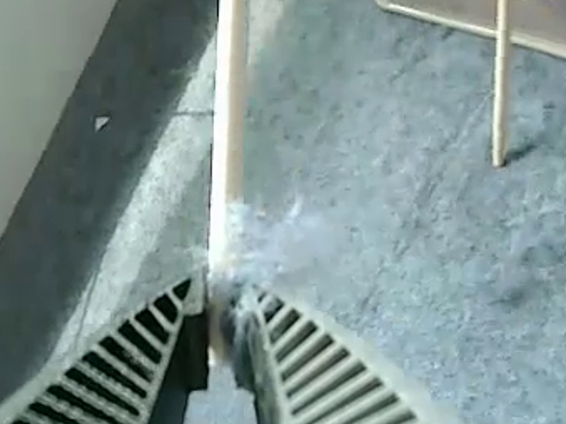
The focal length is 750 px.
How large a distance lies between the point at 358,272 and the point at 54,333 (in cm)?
21.7

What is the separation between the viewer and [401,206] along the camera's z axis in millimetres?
379

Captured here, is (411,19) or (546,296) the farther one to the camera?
(411,19)

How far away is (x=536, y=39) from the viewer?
360mm

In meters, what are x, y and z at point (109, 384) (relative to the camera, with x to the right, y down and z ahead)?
(-0.024, 0.023, 0.102)

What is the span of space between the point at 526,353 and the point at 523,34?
148 millimetres

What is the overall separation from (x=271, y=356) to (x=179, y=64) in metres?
0.40

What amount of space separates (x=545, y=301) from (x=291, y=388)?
0.846ft

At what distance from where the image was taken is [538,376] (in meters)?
0.33

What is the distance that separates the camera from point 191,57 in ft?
1.57

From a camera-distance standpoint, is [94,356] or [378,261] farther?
[378,261]

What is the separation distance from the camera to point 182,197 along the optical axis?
1.493 ft

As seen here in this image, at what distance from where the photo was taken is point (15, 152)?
1.790ft

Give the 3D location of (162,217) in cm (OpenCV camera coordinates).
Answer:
(-7.4, 0.4, 46.0)

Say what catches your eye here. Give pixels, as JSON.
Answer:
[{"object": "chopstick", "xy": [231, 27]}]

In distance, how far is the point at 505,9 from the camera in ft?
1.07

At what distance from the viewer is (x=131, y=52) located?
1.673 feet
